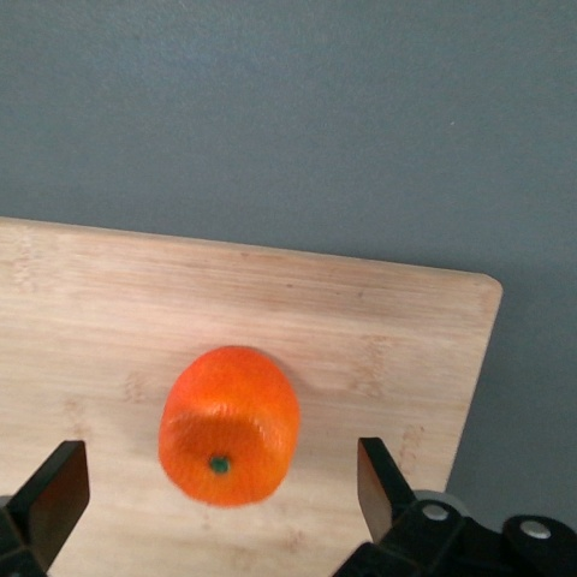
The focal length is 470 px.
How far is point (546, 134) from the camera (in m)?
0.219
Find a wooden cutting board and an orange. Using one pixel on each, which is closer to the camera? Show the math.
Wooden cutting board: pixel (22, 335), depth ≈ 25.2 cm
Orange: pixel (230, 423), depth ≈ 19.9 cm
Depths: 19.9 < 25.2
Answer: orange
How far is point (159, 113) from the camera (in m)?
0.222
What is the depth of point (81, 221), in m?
0.240
